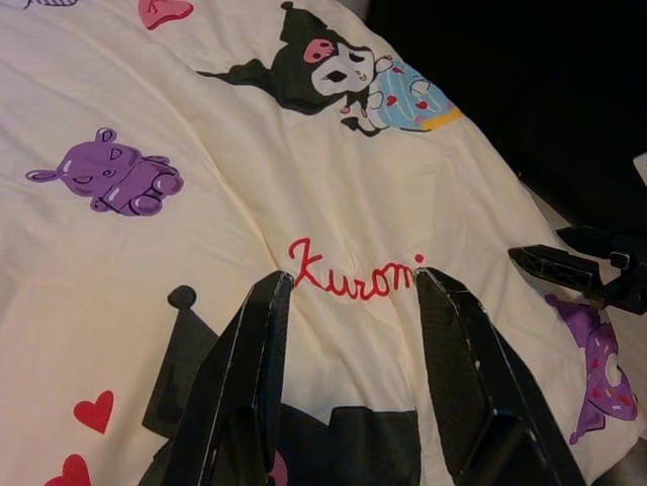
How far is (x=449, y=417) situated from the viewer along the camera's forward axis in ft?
0.283

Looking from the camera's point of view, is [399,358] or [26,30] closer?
[399,358]

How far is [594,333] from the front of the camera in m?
0.367

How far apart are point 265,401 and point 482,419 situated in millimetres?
38

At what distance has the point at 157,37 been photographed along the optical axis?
0.511 metres

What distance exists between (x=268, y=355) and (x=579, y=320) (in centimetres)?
37.3

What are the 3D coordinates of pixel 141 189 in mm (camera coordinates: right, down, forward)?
(-159, -46, 352)

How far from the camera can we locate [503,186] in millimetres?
417

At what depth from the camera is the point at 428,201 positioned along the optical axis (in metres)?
0.383

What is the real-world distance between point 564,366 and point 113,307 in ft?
1.130

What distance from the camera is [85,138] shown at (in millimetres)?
384

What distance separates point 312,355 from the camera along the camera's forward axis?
0.291 m

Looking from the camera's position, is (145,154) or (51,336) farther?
(145,154)

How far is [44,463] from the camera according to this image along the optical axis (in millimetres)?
238

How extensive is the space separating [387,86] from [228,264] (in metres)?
0.308

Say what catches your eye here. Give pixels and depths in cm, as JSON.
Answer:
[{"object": "red script", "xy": [354, 291], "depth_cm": 32.0}]

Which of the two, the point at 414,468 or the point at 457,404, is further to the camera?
the point at 414,468

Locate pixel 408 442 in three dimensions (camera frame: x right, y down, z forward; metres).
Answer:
(0.053, 0.130, 0.273)
